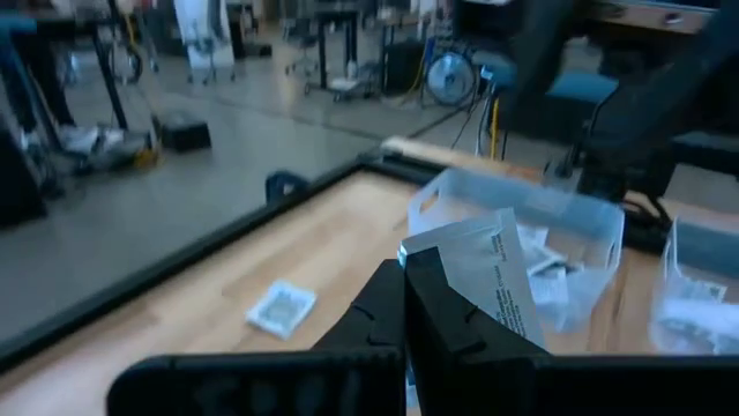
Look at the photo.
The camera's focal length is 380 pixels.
Q: will need to grip the white packet @ (283, 306), how wide is it
Measure in mm. No need to be exact.
A: I'd estimate 55 mm.
